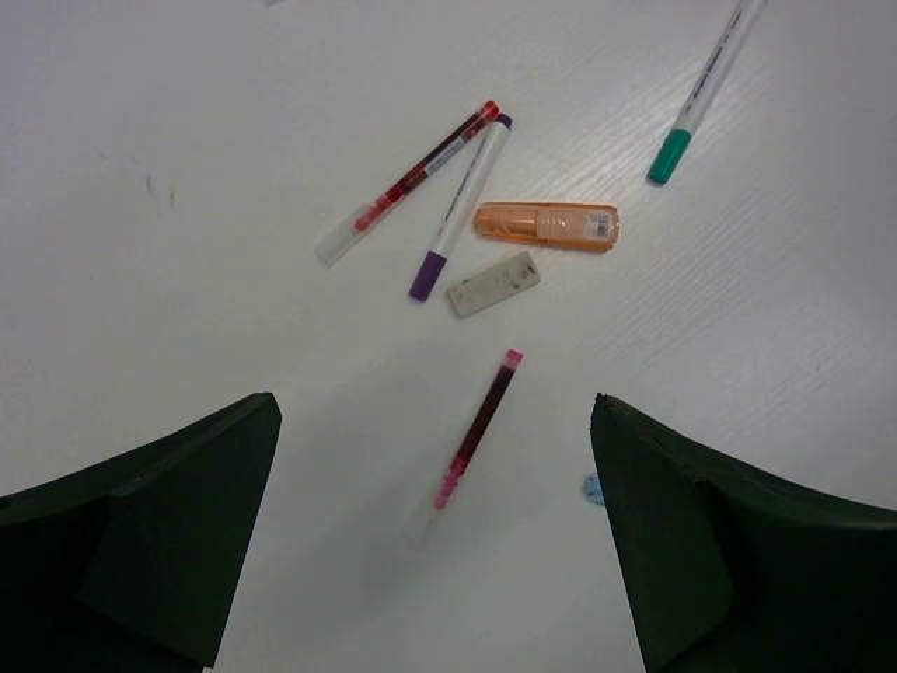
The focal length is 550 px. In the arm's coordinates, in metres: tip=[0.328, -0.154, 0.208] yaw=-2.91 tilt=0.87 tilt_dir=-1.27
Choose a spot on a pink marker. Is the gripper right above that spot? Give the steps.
Pink marker: at (512, 361)
Going straight down, the gripper lands at: (467, 365)
Error right in the picture ≈ 0.029 m
Error up in the picture ≈ 0.004 m
Picture right, in the arm's axes = (cos(yaw), sin(yaw)) = (cos(-2.91), sin(-2.91)) = (-0.973, -0.230)
Picture up, in the arm's axes = (-sin(yaw), cos(yaw)) = (0.230, -0.973)
Move = error right × picture right + error up × picture up = 0.029 × (-0.973, -0.230) + 0.004 × (0.230, -0.973) = (-0.027, -0.011) m
Target = tip + move = (0.328, -0.154) + (-0.027, -0.011) = (0.301, -0.165) m
Distance to move = √((-0.027)² + (-0.011)²) = 0.029 m
Lined up (within 0.02 m)? 0.029 ≥ 0.02, so no
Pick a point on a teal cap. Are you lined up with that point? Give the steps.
Teal cap: at (677, 140)
Going straight down, the gripper lands at: (467, 365)
Error right in the picture ≈ 0.126 m
Error up in the picture ≈ 0.133 m
Picture right, in the arm's axes = (cos(yaw), sin(yaw)) = (cos(-2.91), sin(-2.91)) = (-0.973, -0.230)
Picture up, in the arm's axes = (-sin(yaw), cos(yaw)) = (0.230, -0.973)
Move = error right × picture right + error up × picture up = 0.126 × (-0.973, -0.230) + 0.133 × (0.230, -0.973) = (-0.092, -0.158) m
Target = tip + move = (0.328, -0.154) + (-0.092, -0.158) = (0.236, -0.312) m
Distance to move = √((-0.092)² + (-0.158)²) = 0.183 m
Lined up (within 0.02 m)? 0.183 ≥ 0.02, so no
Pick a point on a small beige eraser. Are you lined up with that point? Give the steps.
Small beige eraser: at (515, 274)
Going straight down, the gripper lands at: (467, 365)
Error right in the picture ≈ 0.030 m
Error up in the picture ≈ 0.056 m
Picture right, in the arm's axes = (cos(yaw), sin(yaw)) = (cos(-2.91), sin(-2.91)) = (-0.973, -0.230)
Picture up, in the arm's axes = (-sin(yaw), cos(yaw)) = (0.230, -0.973)
Move = error right × picture right + error up × picture up = 0.030 × (-0.973, -0.230) + 0.056 × (0.230, -0.973) = (-0.016, -0.061) m
Target = tip + move = (0.328, -0.154) + (-0.016, -0.061) = (0.312, -0.215) m
Distance to move = √((-0.016)² + (-0.061)²) = 0.063 m
Lined up (within 0.02 m)? 0.063 ≥ 0.02, so no
